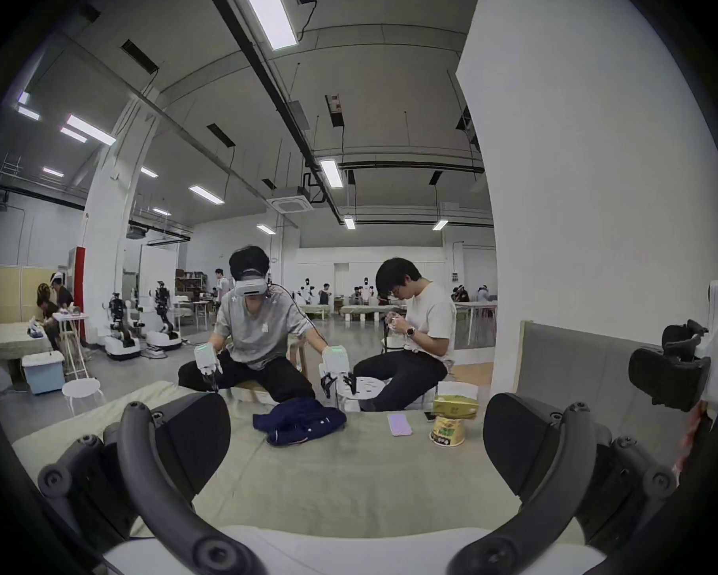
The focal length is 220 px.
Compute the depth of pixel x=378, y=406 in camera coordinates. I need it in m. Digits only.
1.00
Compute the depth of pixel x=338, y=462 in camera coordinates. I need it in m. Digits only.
0.55
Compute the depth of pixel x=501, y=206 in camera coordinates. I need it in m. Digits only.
1.22
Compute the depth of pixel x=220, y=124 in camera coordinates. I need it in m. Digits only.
4.12
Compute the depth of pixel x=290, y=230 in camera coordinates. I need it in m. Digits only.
9.08
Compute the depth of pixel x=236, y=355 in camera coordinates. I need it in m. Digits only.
1.18
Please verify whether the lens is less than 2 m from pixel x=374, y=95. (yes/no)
No.
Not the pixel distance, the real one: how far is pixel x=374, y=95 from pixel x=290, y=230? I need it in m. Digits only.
6.46
